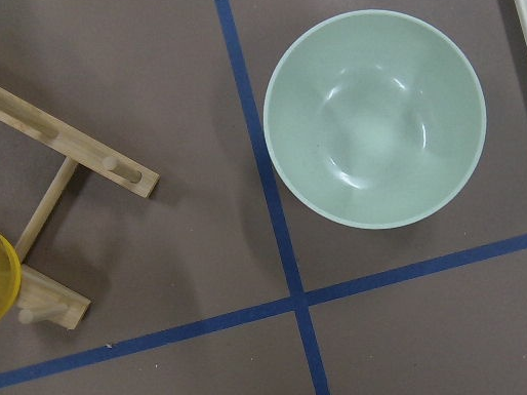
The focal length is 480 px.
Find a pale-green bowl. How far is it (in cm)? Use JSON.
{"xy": [375, 112], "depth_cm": 33.0}
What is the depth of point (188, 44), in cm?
34.7
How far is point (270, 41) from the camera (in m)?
0.35
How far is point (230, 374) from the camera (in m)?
0.33
